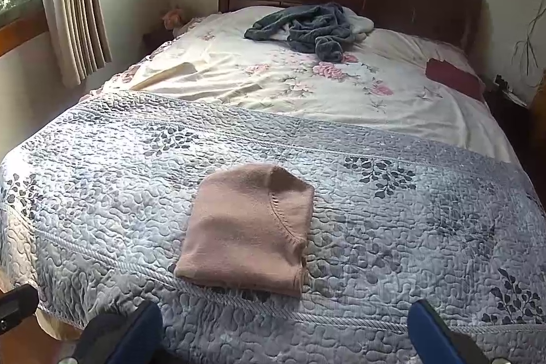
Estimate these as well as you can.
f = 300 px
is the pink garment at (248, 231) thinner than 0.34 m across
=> Yes.
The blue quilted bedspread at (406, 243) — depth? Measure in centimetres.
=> 57.8 cm.
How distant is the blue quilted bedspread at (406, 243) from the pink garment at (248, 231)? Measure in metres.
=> It's about 0.321 m.
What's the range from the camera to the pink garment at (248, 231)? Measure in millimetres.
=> Depth: 521 mm.
